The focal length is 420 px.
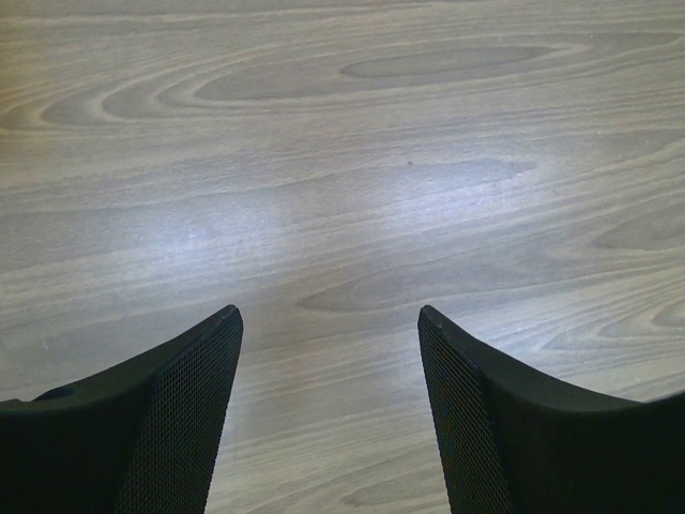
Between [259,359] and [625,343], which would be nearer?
[259,359]

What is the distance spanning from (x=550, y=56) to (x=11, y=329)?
402 millimetres

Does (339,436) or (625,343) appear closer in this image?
(339,436)

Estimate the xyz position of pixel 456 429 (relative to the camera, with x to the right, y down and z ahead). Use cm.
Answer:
(2.7, 4.0, 9.9)

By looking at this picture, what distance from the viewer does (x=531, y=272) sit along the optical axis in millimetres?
298

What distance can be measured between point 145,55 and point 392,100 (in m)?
0.161

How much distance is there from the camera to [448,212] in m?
0.289

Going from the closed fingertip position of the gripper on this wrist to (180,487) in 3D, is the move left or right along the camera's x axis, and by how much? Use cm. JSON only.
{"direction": "left", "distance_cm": 3.2}

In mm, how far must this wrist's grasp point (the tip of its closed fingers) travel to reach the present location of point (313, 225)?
135

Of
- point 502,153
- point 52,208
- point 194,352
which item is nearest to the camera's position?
point 194,352

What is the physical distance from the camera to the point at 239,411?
271 millimetres

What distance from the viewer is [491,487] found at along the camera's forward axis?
0.076m

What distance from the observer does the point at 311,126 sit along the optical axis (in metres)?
0.276

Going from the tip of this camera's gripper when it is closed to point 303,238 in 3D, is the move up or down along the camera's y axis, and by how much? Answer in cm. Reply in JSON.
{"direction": "up", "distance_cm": 3.4}

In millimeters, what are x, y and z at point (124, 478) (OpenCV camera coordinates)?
(-38, 38, 72)

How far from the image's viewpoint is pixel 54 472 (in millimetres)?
57

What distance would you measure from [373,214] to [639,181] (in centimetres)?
20.5

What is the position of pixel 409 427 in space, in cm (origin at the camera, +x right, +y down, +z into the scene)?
(4.4, 11.3, 28.6)

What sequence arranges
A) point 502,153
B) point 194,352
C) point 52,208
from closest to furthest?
point 194,352
point 52,208
point 502,153

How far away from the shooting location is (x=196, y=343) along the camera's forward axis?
106 millimetres

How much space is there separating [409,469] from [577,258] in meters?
0.192

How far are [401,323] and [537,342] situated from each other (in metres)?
0.102

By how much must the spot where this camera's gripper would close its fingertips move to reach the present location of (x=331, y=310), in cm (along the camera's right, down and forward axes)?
(-0.3, 1.3, 12.9)

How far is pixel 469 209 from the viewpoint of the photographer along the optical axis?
291mm

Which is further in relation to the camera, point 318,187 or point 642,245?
point 642,245

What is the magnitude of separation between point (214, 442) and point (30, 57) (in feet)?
0.888

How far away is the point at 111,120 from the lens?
0.852ft
